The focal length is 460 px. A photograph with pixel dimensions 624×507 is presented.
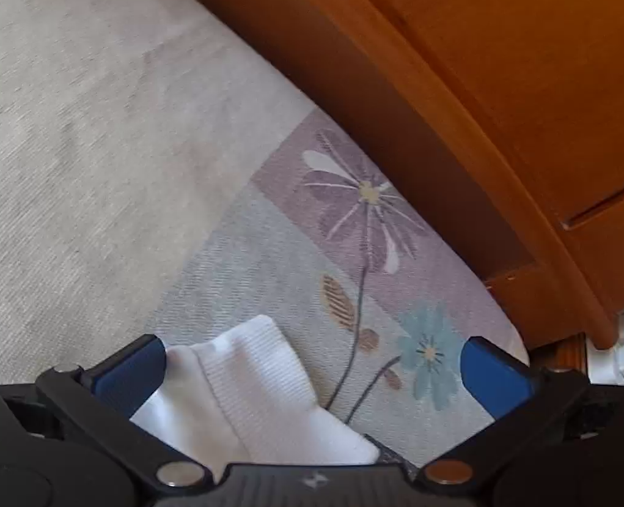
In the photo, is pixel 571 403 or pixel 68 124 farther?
pixel 68 124

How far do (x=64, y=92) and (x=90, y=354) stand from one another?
4.42 inches

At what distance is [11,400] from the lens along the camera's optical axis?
0.08 meters

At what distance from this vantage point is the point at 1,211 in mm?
135

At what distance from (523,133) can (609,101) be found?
0.209 ft

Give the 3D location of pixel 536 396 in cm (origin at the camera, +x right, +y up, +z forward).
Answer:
(4.4, -2.8, 7.8)

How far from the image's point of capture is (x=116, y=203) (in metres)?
0.17

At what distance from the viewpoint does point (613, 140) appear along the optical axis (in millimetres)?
244

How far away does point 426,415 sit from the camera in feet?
0.77

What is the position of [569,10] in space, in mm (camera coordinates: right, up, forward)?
(150, 139, 206)

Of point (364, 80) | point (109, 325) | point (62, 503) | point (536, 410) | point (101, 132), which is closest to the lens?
point (62, 503)

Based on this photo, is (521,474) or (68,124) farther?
(68,124)

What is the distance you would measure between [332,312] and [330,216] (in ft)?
0.19

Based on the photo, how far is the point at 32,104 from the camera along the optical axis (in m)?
0.16

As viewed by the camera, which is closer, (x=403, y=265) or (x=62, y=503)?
(x=62, y=503)

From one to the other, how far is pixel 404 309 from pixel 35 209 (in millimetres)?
201

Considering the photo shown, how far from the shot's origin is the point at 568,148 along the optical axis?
26.1 centimetres

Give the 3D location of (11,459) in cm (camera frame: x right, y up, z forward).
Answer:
(-4.7, -3.3, 5.5)

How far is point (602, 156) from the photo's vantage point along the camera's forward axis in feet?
0.83

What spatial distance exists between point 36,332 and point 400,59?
229 mm

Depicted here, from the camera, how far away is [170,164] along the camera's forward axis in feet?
0.63

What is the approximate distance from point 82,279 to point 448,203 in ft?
0.82

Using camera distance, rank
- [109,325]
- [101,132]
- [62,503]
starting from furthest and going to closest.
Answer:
[101,132]
[109,325]
[62,503]
